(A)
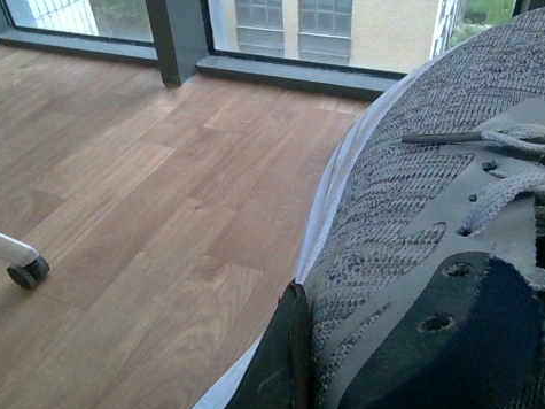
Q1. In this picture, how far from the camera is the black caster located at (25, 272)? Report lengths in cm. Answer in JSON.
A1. {"value_cm": 76.8}

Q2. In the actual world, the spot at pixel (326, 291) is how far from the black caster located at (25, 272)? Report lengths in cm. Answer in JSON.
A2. {"value_cm": 80.6}

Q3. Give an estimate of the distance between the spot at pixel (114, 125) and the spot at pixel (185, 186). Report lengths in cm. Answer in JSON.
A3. {"value_cm": 38.1}

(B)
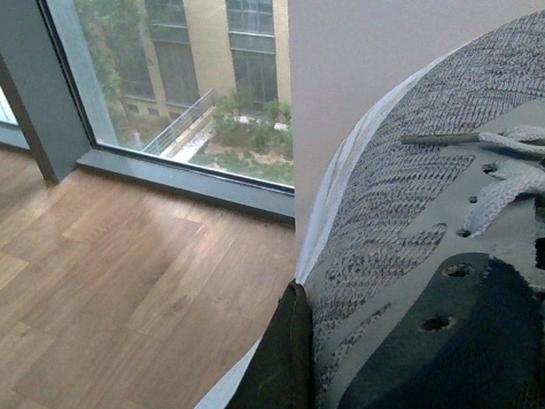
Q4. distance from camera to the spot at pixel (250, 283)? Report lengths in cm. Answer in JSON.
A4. {"value_cm": 112.9}

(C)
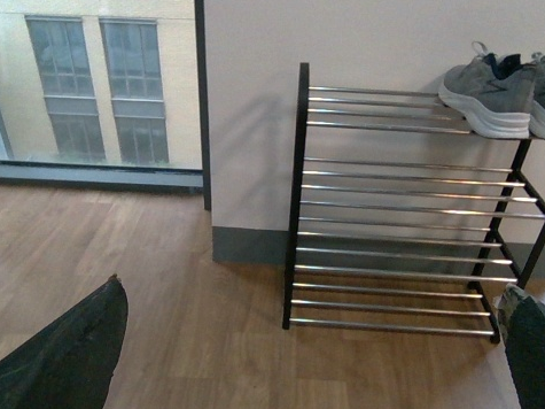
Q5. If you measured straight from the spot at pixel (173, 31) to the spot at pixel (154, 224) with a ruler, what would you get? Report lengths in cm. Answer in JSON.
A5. {"value_cm": 59.4}

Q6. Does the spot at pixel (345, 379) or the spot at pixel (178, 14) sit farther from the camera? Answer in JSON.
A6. {"value": "spot at pixel (178, 14)"}

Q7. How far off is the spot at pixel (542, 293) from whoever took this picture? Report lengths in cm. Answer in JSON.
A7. {"value_cm": 107.4}

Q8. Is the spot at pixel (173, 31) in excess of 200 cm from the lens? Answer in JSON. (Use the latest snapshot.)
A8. {"value": false}

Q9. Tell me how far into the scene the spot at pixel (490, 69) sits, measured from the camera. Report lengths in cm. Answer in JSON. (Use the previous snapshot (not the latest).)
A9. {"value_cm": 14.1}

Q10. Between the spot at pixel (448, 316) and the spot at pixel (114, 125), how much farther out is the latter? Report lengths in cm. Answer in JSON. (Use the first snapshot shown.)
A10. {"value_cm": 116.4}

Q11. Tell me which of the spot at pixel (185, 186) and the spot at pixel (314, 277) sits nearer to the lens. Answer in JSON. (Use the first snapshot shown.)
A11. {"value": "spot at pixel (314, 277)"}

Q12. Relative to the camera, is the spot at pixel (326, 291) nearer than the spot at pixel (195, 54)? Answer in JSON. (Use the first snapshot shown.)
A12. {"value": true}

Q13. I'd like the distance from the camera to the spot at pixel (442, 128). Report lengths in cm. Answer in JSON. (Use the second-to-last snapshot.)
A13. {"value_cm": 12.4}

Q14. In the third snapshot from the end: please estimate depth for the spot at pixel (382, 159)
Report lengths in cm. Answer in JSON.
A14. {"value_cm": 12.8}

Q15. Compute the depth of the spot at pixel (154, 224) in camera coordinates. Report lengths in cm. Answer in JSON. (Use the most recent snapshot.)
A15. {"value_cm": 132.4}

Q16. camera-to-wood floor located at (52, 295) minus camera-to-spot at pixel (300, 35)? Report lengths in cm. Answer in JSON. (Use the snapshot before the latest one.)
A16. {"value_cm": 61.6}

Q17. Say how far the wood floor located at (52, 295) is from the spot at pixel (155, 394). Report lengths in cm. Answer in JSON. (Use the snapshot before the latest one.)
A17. {"value_cm": 40.8}

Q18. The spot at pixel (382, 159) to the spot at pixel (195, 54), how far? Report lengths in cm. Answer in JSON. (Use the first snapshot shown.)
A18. {"value_cm": 138.0}

